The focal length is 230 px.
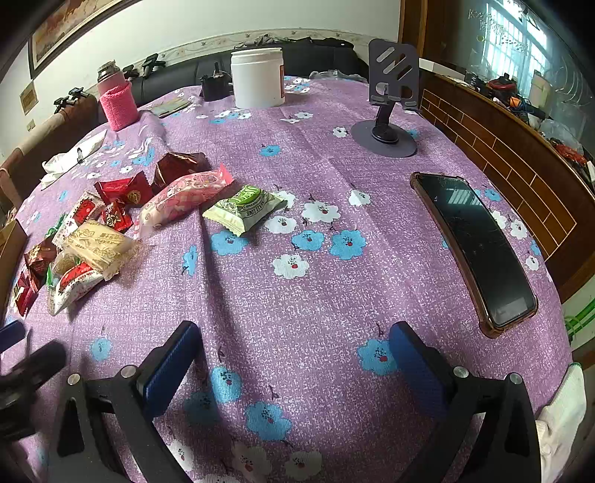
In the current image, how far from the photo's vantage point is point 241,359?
0.104 meters

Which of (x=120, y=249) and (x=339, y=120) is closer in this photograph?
(x=120, y=249)

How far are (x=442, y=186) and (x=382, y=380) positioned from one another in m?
0.177

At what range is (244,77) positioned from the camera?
10.26 inches

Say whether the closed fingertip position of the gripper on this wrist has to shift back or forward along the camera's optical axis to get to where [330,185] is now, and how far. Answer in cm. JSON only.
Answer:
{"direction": "forward", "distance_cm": 5.4}

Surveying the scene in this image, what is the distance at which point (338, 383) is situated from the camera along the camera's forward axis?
96mm

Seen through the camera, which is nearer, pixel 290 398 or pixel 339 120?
pixel 290 398

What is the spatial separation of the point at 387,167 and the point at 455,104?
896mm

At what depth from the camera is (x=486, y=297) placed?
0.110 meters

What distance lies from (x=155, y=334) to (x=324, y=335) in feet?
0.314

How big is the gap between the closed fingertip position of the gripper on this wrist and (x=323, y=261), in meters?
0.038

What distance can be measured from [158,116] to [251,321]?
18.02 inches

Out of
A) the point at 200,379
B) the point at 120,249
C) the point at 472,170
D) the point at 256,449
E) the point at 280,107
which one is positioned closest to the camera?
the point at 256,449

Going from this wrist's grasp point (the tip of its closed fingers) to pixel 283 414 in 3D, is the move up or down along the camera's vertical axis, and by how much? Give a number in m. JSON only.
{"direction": "down", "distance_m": 0.037}

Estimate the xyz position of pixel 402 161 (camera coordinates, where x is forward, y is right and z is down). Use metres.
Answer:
(0.213, 0.118, -0.104)

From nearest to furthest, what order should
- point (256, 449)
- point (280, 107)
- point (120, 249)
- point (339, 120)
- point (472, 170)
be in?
point (256, 449) → point (120, 249) → point (472, 170) → point (339, 120) → point (280, 107)

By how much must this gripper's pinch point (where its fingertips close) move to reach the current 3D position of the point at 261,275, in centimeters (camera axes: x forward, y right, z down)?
(0.3, -2.0, -2.5)

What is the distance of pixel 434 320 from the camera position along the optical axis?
0.368 feet

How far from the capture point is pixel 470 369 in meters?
0.092

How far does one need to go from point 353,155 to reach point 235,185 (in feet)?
0.401

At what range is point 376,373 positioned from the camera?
0.098 m

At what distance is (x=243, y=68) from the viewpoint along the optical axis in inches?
9.73

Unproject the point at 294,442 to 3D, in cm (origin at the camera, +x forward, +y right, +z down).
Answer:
(7.9, 0.0, 8.5)

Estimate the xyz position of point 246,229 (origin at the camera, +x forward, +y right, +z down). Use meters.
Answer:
(0.145, -0.031, -0.018)

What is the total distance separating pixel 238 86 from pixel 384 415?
1.360ft

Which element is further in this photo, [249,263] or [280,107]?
[280,107]

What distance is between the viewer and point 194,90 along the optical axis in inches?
16.75
